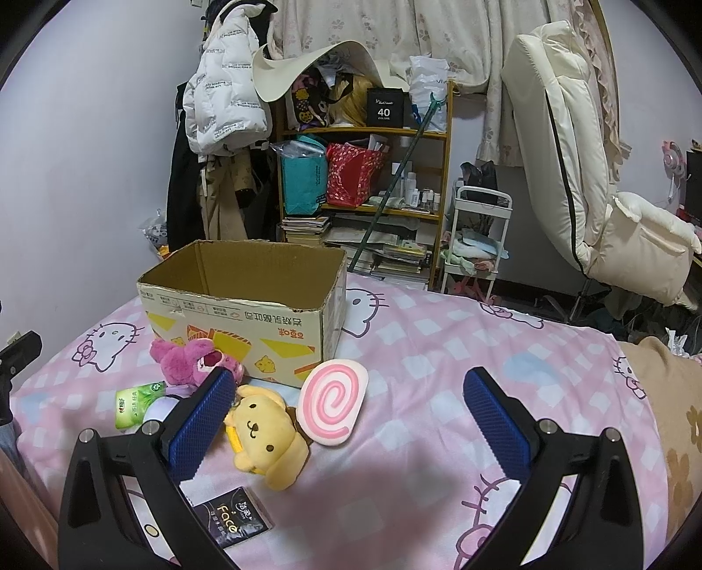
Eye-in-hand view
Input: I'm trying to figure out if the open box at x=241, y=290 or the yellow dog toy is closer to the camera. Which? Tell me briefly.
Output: The yellow dog toy is closer.
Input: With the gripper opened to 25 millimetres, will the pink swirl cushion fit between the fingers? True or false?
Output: False.
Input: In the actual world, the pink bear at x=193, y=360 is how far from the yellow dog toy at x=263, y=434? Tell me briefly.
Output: They're about 112 millimetres apart.
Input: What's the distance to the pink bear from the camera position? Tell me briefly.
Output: It's 246 millimetres away.
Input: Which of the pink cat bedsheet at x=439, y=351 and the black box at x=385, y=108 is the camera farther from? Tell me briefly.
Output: The black box, I'd say.
